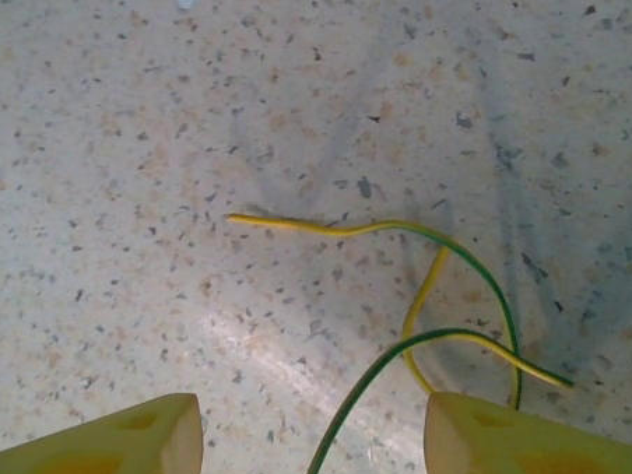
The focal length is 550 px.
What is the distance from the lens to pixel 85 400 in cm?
16.7

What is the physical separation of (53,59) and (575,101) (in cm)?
14.6

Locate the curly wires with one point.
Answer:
[494,283]

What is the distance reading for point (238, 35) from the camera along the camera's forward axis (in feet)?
0.452

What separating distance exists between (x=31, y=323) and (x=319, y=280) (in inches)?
4.05

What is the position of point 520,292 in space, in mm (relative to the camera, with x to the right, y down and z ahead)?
(43, 12, 116)

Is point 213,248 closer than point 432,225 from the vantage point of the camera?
No

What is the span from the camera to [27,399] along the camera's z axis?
178 millimetres

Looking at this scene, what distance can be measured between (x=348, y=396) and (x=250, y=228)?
48mm

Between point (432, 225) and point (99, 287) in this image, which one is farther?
point (99, 287)

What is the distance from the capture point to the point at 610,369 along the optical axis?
0.110 m

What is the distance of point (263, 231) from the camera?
139 millimetres

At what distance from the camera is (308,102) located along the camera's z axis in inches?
5.18

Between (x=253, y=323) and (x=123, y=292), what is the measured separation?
0.044 meters

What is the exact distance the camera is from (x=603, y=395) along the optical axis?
0.364ft

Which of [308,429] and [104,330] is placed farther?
[104,330]

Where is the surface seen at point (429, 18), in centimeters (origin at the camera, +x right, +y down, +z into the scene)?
(2.5, -4.8, 11.9)

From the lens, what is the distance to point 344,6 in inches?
4.97
